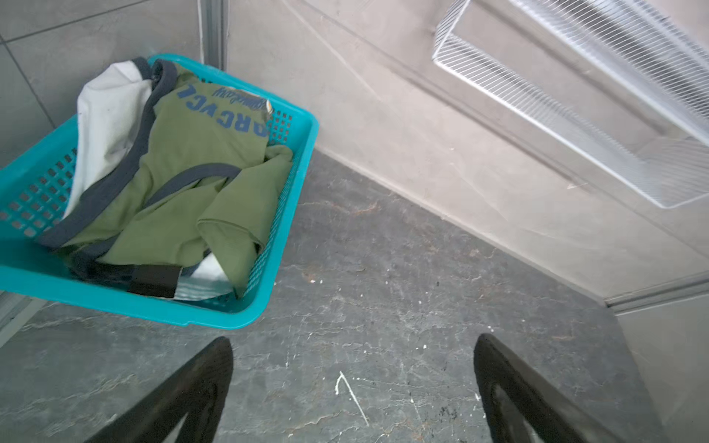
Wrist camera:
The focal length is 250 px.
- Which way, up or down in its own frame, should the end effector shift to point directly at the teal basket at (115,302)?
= down
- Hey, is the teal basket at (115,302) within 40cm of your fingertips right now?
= yep
